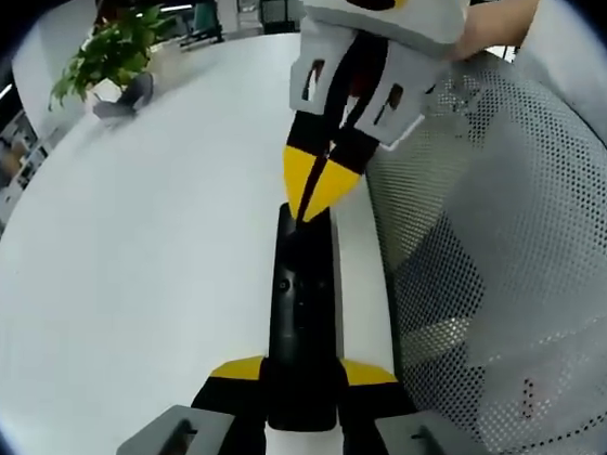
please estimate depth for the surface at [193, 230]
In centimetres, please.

About 17.7 cm

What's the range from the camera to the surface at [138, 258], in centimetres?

About 16.2 cm

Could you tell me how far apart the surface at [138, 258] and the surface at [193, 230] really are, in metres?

About 0.060 m

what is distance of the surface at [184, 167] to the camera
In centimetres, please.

About 22.8 cm

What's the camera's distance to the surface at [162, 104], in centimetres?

About 38.1 cm

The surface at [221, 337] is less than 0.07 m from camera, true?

No

